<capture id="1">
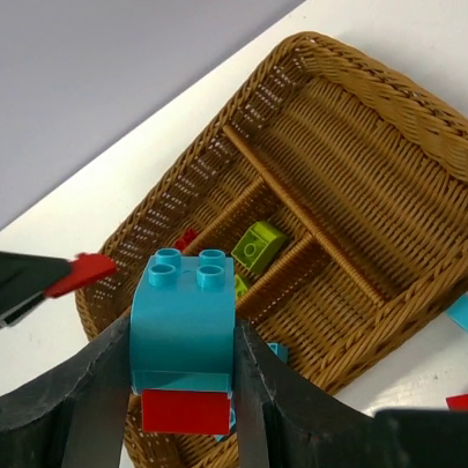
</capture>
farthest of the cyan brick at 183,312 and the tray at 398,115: tray
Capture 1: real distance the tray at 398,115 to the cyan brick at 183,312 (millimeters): 336
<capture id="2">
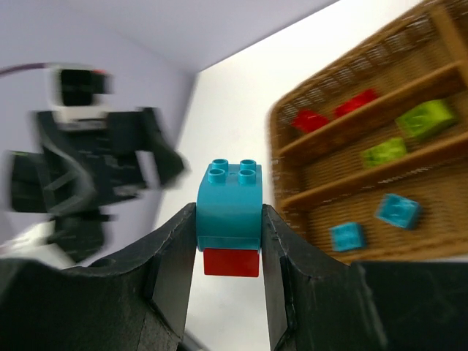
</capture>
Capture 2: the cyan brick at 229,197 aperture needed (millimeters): 32
